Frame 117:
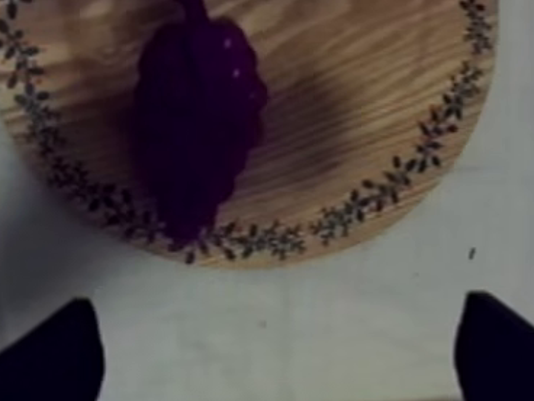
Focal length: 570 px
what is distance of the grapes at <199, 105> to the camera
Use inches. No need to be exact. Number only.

10

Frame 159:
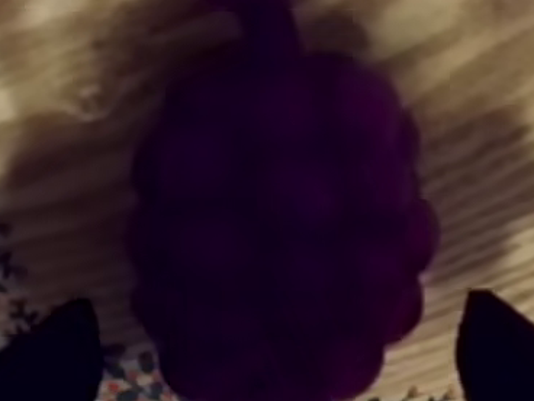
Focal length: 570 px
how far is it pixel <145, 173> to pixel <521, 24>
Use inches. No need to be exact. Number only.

4

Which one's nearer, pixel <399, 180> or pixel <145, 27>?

pixel <399, 180>

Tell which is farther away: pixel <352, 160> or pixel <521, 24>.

pixel <521, 24>

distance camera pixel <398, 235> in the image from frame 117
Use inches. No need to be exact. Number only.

13

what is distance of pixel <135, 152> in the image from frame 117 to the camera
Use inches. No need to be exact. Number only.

11

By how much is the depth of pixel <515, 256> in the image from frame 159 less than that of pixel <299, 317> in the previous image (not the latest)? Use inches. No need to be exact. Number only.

7

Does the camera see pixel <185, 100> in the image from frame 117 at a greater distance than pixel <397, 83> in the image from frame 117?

no

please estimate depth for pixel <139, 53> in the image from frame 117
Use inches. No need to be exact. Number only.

11

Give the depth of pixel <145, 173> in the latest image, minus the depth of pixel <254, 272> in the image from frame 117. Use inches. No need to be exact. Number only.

-9

